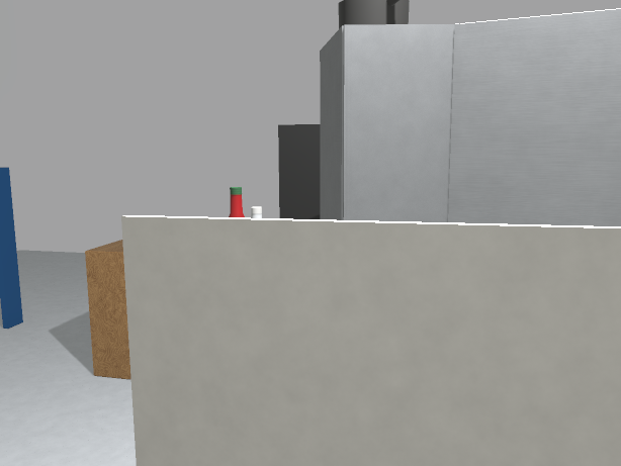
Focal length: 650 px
Operator: Distance of the spot at x=544, y=33 from the lens, in feet? Digits only.
Robot: 4.1
Operator: Need the camera-distance difference: the spot at x=323, y=87 minus the spot at x=575, y=215. I need it in feet. Digits only.
Robot: 1.2
Operator: Pick the farther one: the spot at x=150, y=379 or the spot at x=405, y=8.
Robot: spot at x=405, y=8
Operator: distance camera the spot at x=574, y=184
I need it in feet. Digits only.
Robot: 4.2
Operator: Compute the norm of the vector from the spot at x=499, y=98 to the spot at x=575, y=215. I need it in feet. Digits only.
Robot: 0.9
